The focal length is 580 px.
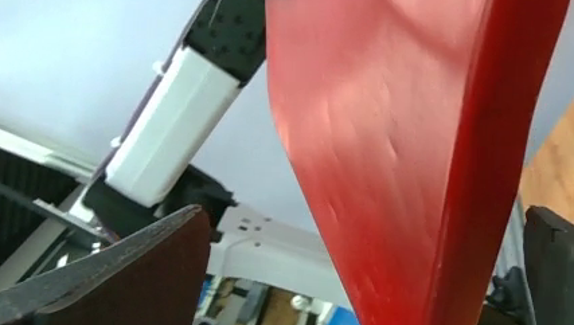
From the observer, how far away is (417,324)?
5.57 inches

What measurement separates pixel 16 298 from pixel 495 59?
84 mm

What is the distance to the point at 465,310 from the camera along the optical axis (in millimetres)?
132

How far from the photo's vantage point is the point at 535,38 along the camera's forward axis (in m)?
0.093

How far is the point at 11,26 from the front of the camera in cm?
88.8

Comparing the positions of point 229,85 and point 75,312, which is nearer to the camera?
point 75,312

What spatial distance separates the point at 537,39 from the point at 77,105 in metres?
0.917

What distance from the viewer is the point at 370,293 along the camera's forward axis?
0.175 meters

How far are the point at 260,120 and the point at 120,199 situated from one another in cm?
36.3

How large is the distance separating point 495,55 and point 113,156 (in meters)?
0.481

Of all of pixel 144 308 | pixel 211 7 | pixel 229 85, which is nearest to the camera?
pixel 144 308

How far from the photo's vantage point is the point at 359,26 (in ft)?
0.502

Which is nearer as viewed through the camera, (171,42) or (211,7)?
(211,7)

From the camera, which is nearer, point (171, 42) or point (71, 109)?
point (171, 42)

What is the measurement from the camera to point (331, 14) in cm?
17.8

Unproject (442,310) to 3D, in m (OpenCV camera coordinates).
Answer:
(0.036, 0.035, 0.132)

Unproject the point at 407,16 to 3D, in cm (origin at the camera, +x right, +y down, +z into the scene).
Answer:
(2.6, -3.1, 12.1)

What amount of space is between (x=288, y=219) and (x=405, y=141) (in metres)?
0.838

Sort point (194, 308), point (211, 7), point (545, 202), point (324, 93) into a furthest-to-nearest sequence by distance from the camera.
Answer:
point (545, 202) > point (211, 7) > point (324, 93) > point (194, 308)

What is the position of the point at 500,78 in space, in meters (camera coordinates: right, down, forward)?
(0.038, -0.015, 0.097)

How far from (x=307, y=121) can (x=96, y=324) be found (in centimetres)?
14.3

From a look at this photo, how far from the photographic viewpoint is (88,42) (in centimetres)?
87.4

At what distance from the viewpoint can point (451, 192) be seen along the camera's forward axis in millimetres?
114
